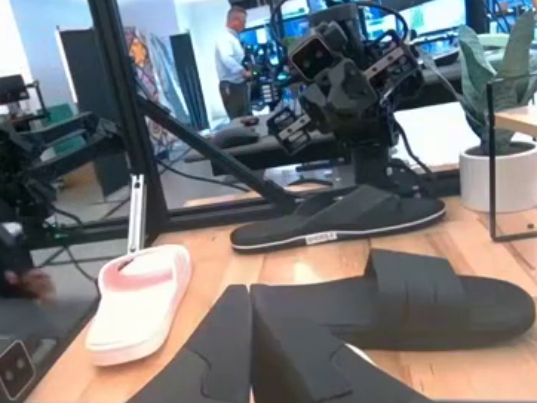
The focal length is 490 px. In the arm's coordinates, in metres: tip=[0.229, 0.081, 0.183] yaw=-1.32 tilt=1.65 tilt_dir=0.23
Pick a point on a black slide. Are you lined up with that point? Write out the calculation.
Black slide: at (410, 305)
Where the gripper would land if it went straight down: below the image
Gap right in the image ~ 0.115 m
Gap up in the image ~ 0.246 m
Image right, in the arm's axes = (cos(yaw), sin(yaw)) = (cos(-1.32), sin(-1.32)) = (0.248, -0.969)
Image up, in the arm's axes = (-sin(yaw), cos(yaw)) = (0.969, 0.248)
Move = gap right * image right + gap up * image up = 0.115 * (0.248, -0.969) + 0.246 * (0.969, 0.248) = (0.267, -0.050) m
New position = tip + move = (0.229, 0.081) + (0.267, -0.050) = (0.496, 0.031) m
Distance to move = sqrt(0.267**2 + (-0.050)**2) = 0.272 m
Lined up (within 0.02 m)? 0.272 >= 0.02, so no
